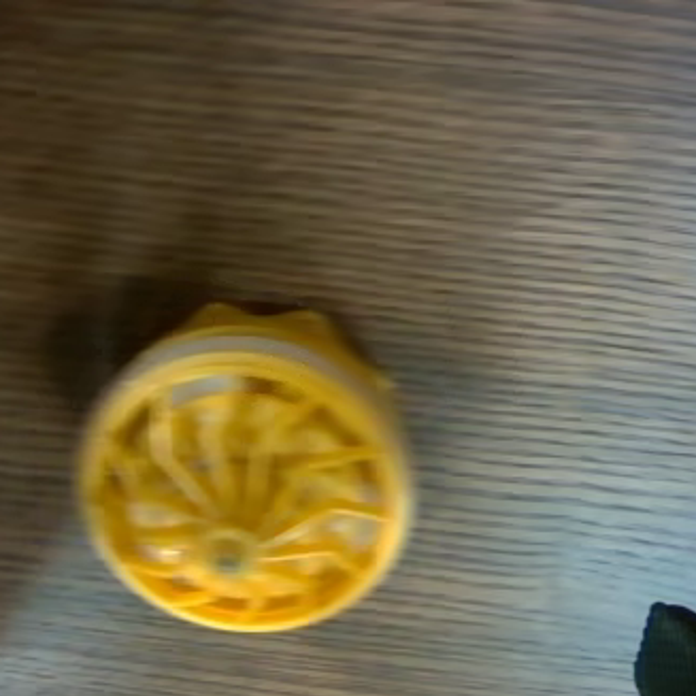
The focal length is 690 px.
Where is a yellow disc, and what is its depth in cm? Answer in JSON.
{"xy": [245, 475], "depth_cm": 10.3}
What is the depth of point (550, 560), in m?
0.136
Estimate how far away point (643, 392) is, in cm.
12.2
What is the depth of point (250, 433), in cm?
10.2
